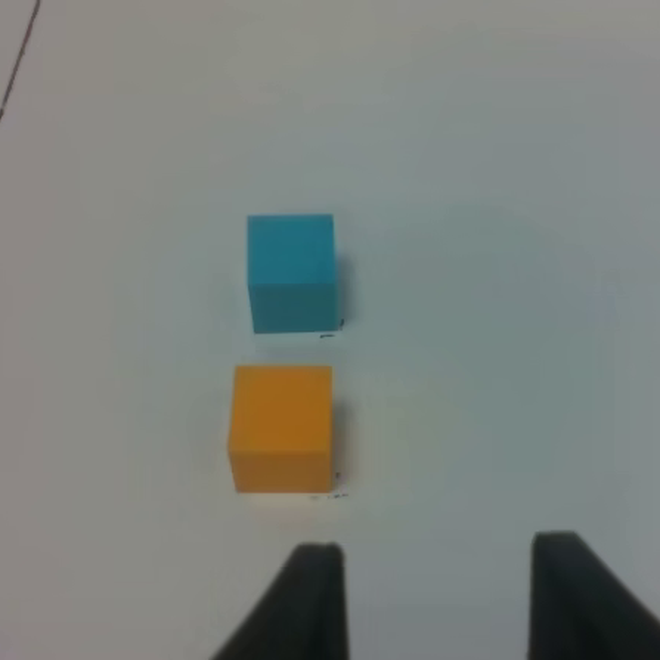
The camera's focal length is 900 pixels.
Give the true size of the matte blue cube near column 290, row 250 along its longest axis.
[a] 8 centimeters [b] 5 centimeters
[b] 5 centimeters
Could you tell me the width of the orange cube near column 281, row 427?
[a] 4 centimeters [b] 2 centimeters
[a] 4 centimeters
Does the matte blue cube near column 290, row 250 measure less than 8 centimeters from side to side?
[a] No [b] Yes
[b] Yes
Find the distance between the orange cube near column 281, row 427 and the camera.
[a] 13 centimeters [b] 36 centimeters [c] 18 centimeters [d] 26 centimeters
[b] 36 centimeters
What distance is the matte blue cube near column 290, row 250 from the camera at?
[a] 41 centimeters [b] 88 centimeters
[a] 41 centimeters
